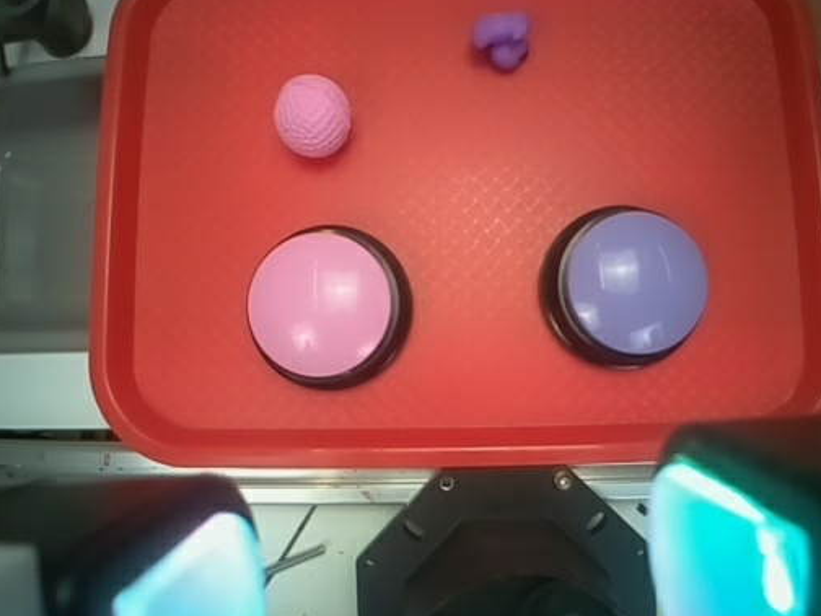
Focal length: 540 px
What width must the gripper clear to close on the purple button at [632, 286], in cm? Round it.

Just about 8 cm.

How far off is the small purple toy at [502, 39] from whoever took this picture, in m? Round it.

It's 0.28 m away.

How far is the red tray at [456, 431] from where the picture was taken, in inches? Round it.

Roughly 11 in from the viewpoint.

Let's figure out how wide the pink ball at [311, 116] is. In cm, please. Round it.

Looks like 4 cm.

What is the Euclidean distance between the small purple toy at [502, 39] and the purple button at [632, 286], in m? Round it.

Roughly 0.15 m in a straight line.

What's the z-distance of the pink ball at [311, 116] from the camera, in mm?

About 275 mm from the camera.

